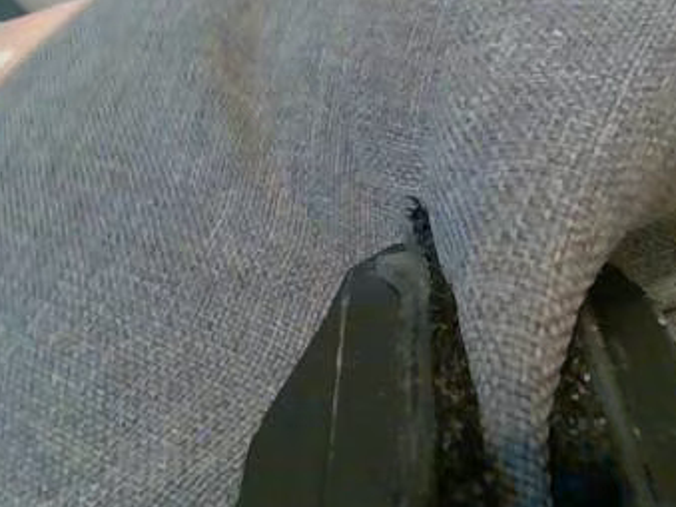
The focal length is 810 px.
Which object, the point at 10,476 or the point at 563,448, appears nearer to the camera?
the point at 563,448

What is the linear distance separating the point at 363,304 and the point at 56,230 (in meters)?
0.06

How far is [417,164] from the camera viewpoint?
0.10 metres

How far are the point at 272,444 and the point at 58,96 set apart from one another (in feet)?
0.31

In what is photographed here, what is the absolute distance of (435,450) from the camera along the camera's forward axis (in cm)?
6.3

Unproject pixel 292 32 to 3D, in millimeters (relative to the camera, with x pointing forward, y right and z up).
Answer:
(126, -7, 35)

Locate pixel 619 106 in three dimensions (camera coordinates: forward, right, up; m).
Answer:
(0.078, 0.028, 0.015)

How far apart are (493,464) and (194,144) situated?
0.243 ft

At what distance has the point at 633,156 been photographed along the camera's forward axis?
0.08 meters

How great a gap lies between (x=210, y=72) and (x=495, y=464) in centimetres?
8.5

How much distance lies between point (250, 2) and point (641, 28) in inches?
2.91

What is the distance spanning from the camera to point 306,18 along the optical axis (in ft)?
0.41

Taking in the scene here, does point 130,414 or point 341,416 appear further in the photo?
point 130,414

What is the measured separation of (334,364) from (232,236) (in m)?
0.05

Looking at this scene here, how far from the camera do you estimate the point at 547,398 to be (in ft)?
0.22

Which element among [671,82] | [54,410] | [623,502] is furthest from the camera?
[54,410]

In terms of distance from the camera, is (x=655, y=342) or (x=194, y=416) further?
(x=194, y=416)

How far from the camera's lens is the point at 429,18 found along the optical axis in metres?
0.11

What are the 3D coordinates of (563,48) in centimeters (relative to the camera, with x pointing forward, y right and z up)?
(8.5, 2.5, 2.2)

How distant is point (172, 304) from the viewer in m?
0.11

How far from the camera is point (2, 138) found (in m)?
0.14

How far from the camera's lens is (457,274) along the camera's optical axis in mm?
75

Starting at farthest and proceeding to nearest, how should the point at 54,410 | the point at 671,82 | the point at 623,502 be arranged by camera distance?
1. the point at 54,410
2. the point at 671,82
3. the point at 623,502
